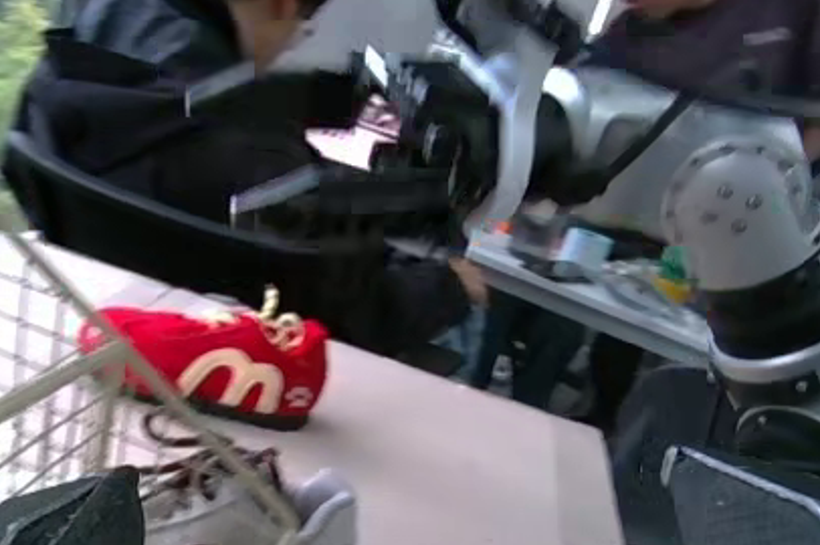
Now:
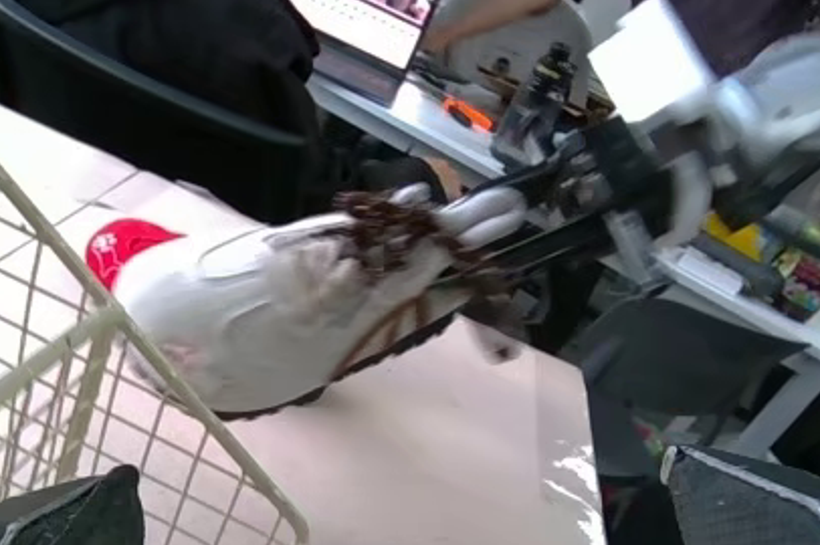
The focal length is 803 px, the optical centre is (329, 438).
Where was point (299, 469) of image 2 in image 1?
hidden
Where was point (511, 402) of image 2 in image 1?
[531, 461]
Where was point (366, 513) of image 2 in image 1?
out of view
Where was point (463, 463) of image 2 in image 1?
[482, 515]
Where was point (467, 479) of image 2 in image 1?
[486, 529]
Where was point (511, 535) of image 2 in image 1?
out of view
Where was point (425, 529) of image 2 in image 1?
out of view
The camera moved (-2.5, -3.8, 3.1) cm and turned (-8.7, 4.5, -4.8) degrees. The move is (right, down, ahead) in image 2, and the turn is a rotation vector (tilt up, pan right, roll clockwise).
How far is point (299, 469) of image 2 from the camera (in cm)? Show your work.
Match in image 1: hidden, so can't triangulate
Depth ≈ 41.7 cm
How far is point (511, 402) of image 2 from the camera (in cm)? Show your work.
Match in image 1: (531, 461)
Lens distortion: small
Without the rotation = (531, 461) rotated by (8.7, -4.5, 4.8) degrees = (469, 353)
Disparity in y = 353 - 402 = -49 px
Pixels from centre = 353 - 438 = -85 px
Depth = (focal length · move down - pixels from centre · move ahead) / disparity = (803 · (-3.8) - (-85) · 3.1) / (-49) = (-3051.4 - (-263.5)) / (-49) = -2787.9 / (-49) = 56.9 cm
